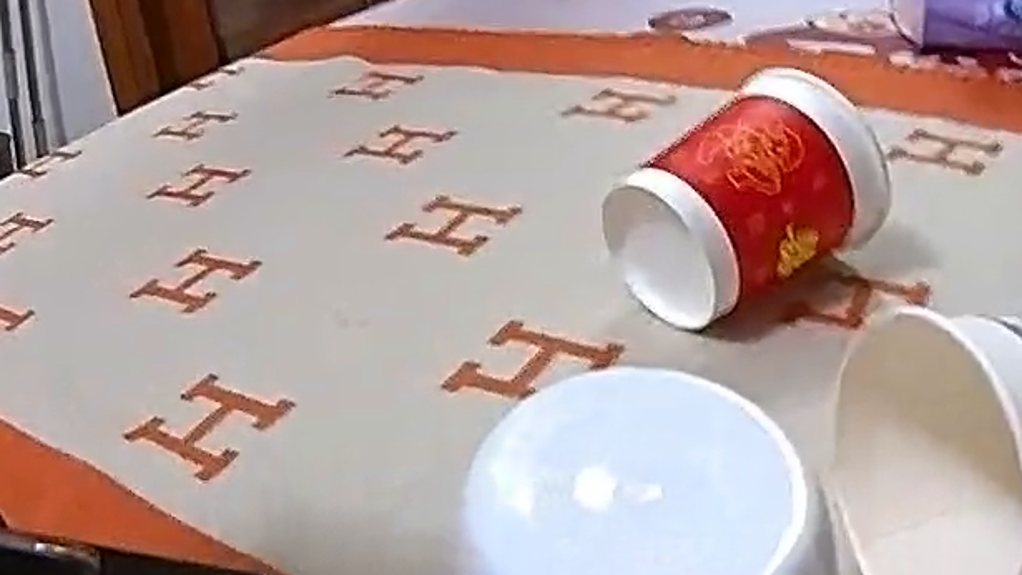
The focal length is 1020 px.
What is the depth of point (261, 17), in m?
1.274
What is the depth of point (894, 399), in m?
0.224
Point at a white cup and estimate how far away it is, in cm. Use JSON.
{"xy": [650, 567], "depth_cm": 12.1}
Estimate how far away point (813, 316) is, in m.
0.333
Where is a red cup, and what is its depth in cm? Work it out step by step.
Pixel: (778, 183)
Edge pixels: (617, 262), (868, 126)
Span in the image = sqrt((868 - 617)^2 + (262 - 126)^2) = 285 px
Physical span ≈ 9.5 cm
Depth = focal length * physical span / span in the image = 1020 * 9.5 / 285 = 34.0 cm
